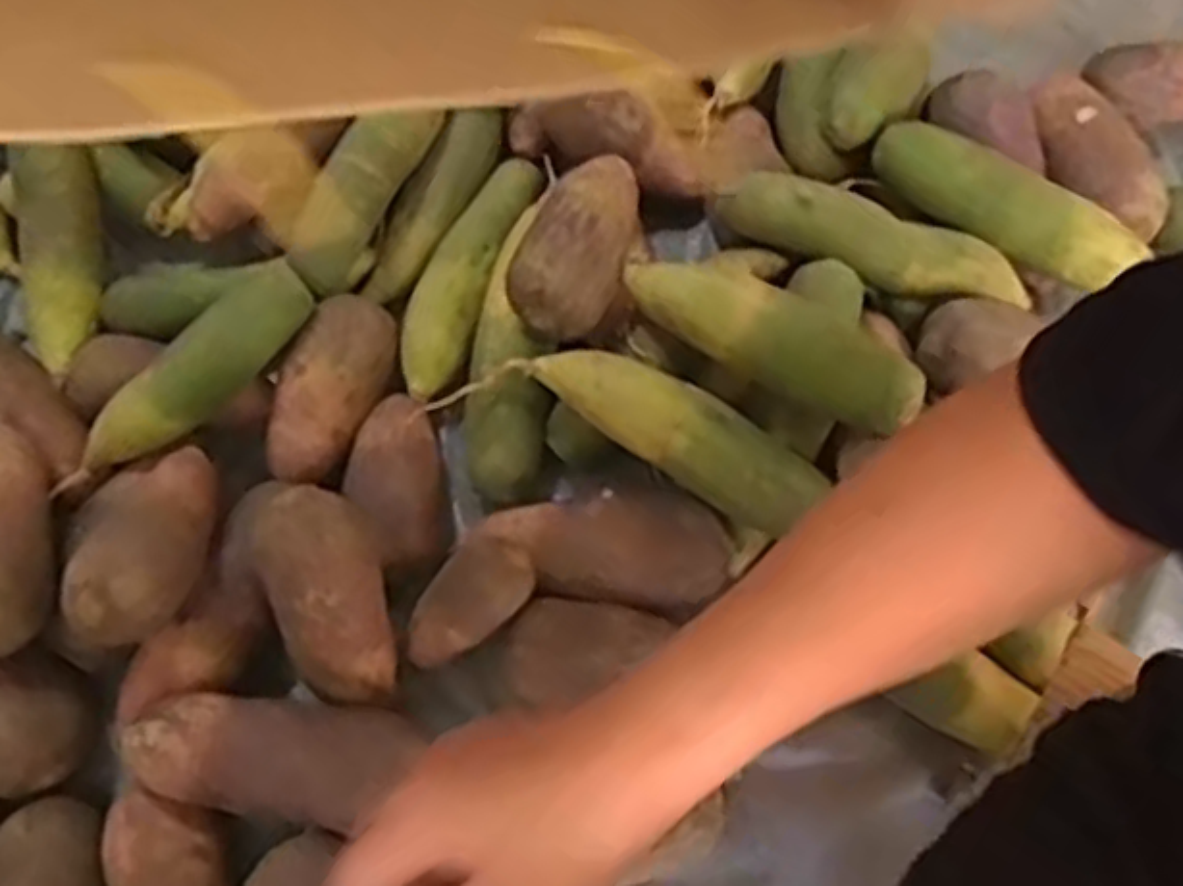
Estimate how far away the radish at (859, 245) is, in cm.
76.3
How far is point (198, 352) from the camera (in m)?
0.727
